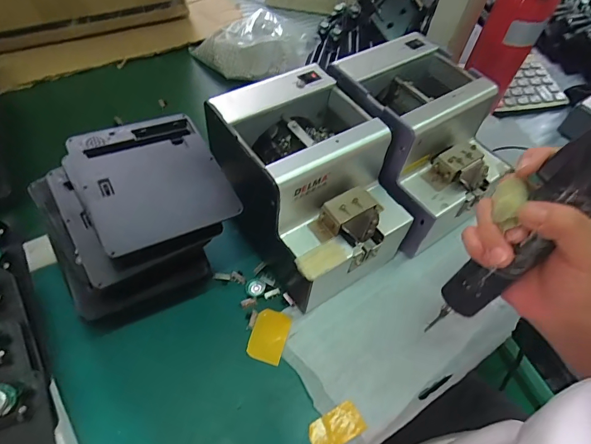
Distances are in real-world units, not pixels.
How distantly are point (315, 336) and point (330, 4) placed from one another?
645mm

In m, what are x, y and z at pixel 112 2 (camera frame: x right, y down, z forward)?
(-0.288, -0.345, 0.615)

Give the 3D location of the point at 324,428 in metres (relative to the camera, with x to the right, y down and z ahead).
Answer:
(0.024, 0.176, 0.333)

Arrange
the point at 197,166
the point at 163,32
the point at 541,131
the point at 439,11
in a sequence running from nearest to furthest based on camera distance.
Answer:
1. the point at 197,166
2. the point at 439,11
3. the point at 541,131
4. the point at 163,32

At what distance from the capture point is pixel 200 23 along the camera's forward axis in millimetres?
723

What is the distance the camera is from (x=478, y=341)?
39.5 centimetres

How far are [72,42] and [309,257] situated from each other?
1.822ft

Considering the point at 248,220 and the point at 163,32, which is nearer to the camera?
the point at 248,220

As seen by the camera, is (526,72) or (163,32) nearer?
(526,72)

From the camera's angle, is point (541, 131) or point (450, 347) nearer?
point (450, 347)

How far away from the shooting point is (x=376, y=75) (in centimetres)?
39.3

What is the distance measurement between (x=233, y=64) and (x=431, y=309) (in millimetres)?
453

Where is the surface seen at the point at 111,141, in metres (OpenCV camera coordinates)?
(-0.167, -0.073, 0.356)

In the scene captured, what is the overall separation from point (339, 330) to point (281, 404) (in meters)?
0.087

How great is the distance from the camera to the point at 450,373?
37.2 cm

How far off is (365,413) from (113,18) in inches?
26.62

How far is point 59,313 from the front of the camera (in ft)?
1.189

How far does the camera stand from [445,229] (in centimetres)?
42.7

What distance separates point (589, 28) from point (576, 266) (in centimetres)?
59.6

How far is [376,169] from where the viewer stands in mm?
405

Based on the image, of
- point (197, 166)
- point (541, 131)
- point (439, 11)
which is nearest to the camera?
point (197, 166)

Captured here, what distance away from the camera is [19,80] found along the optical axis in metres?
0.590

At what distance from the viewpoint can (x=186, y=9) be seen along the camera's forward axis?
2.209 ft
